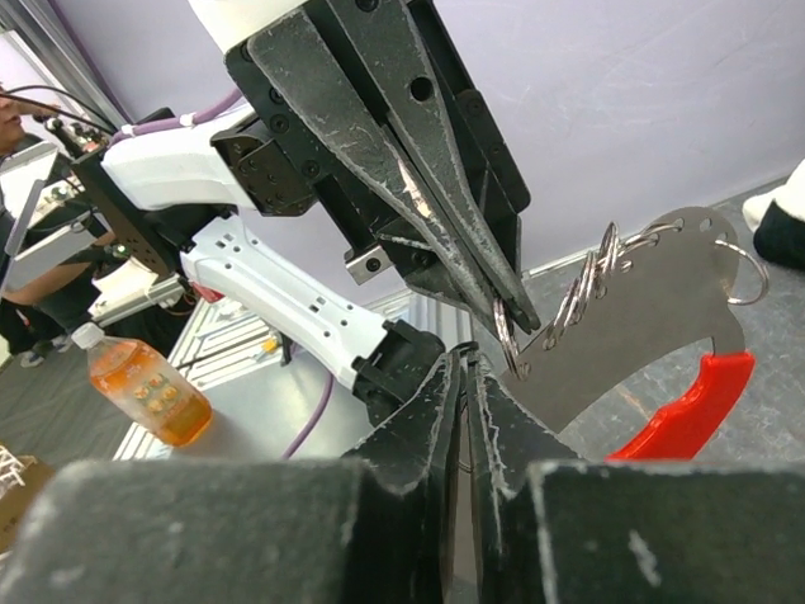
**Question:** Of the two, the orange bottle and the thin silvery metal plate located at (659, 311), which is closest to the camera?
**Answer:** the thin silvery metal plate

**Question:** The orange bottle, length end to end? Measure in inches.
**Answer:** 8.0 in

**Question:** Any idea how far the orange bottle located at (133, 374) is from the thin silvery metal plate located at (659, 311)? Measure in inches.
**Answer:** 28.6 in

